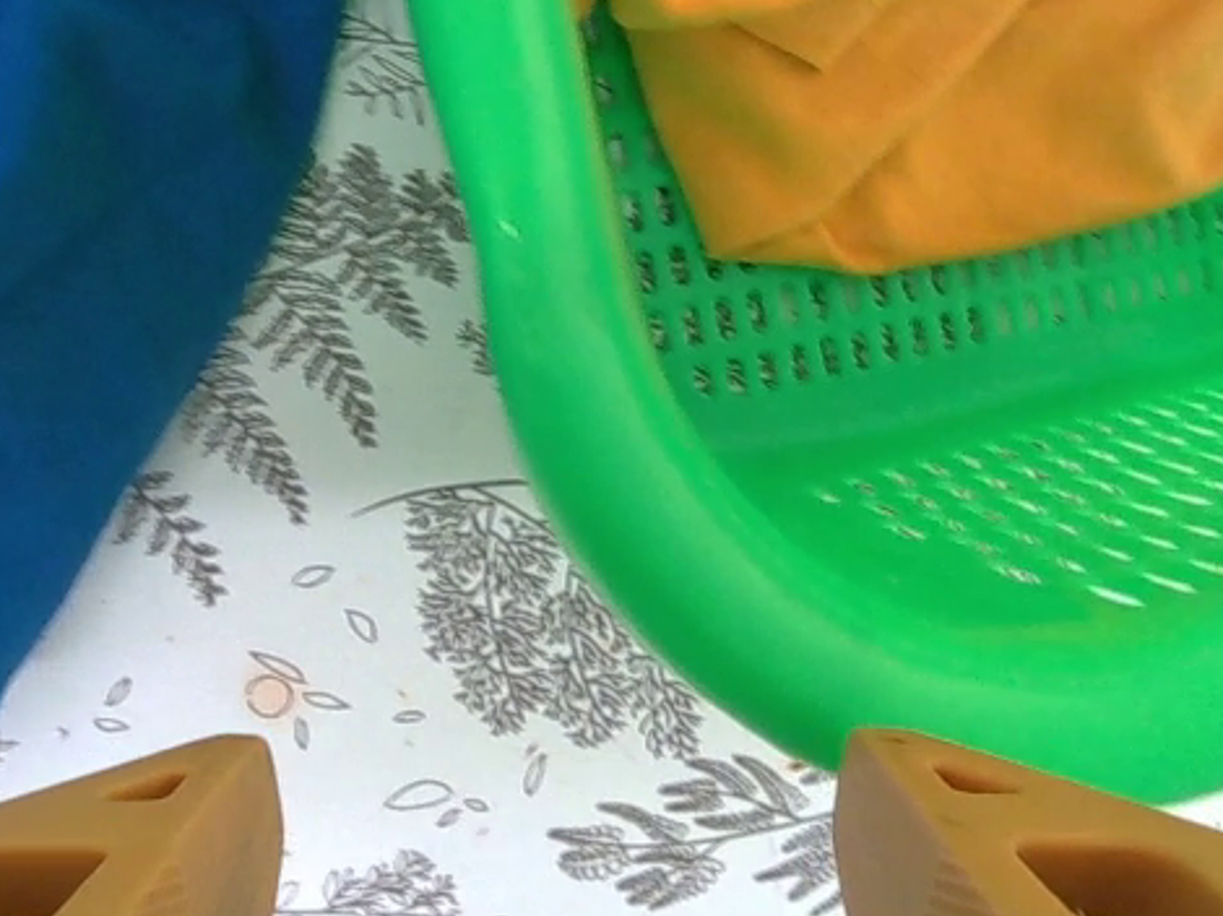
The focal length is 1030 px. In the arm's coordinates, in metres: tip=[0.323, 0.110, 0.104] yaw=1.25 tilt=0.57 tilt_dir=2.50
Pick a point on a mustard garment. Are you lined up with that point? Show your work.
Mustard garment: at (940, 24)
Spot straight below the gripper: (455, 646)
Offset right in the picture ≈ 0.082 m
Offset up in the picture ≈ 0.108 m
Picture right, in the arm's axes = (cos(yaw), sin(yaw)) = (cos(1.25), sin(1.25)) = (0.315, 0.949)
Picture up, in the arm's axes = (-sin(yaw), cos(yaw)) = (-0.949, 0.315)
Move = offset right × picture right + offset up × picture up = 0.082 × (0.315, 0.949) + 0.108 × (-0.949, 0.315) = (-0.077, 0.112) m
Goal = tip + move = (0.323, 0.110) + (-0.077, 0.112) = (0.246, 0.222) m
Distance to move = √((-0.077)² + 0.112²) = 0.136 m
Lined up (within 0.02 m)? 0.136 ≥ 0.02, so no
